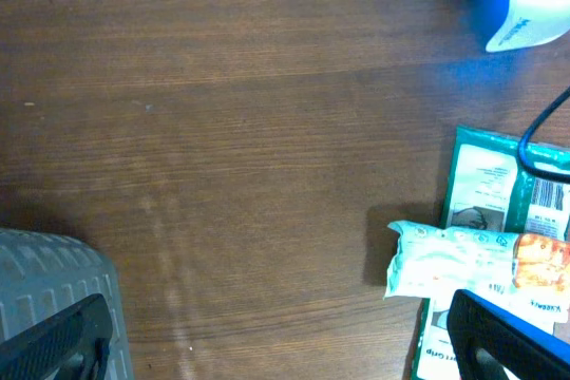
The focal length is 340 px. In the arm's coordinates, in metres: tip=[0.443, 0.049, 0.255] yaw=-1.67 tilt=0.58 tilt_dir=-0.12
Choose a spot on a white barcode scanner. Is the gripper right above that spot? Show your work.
White barcode scanner: pixel (535, 20)
Spot straight below the gripper: (277, 254)
Offset right in the image ≈ 0.256 m
Offset up in the image ≈ 0.234 m
Image right, in the arm's axes = (cos(yaw), sin(yaw)) = (cos(-1.67), sin(-1.67)) = (-0.099, -0.995)
Image up, in the arm's axes = (-sin(yaw), cos(yaw)) = (0.995, -0.099)
Move = offset right × image right + offset up × image up = 0.256 × (-0.099, -0.995) + 0.234 × (0.995, -0.099) = (0.207, -0.278) m
New position = tip + move = (0.443, 0.049) + (0.207, -0.278) = (0.650, -0.229) m
Length of the move = √(0.207² + (-0.278)²) = 0.347 m
Lined up (within 0.02 m)? 0.347 ≥ 0.02, so no
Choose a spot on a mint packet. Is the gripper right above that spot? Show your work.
Mint packet: pixel (499, 200)
Spot straight below the gripper: (277, 254)
Offset right in the image ≈ 0.230 m
Offset up in the image ≈ 0.057 m
Image right, in the arm's axes = (cos(yaw), sin(yaw)) = (cos(-1.67), sin(-1.67)) = (-0.099, -0.995)
Image up, in the arm's axes = (-sin(yaw), cos(yaw)) = (0.995, -0.099)
Move = offset right × image right + offset up × image up = 0.230 × (-0.099, -0.995) + 0.057 × (0.995, -0.099) = (0.034, -0.234) m
New position = tip + move = (0.443, 0.049) + (0.034, -0.234) = (0.477, -0.185) m
Length of the move = √(0.034² + (-0.234)²) = 0.236 m
Lined up (within 0.02 m)? 0.236 ≥ 0.02, so no
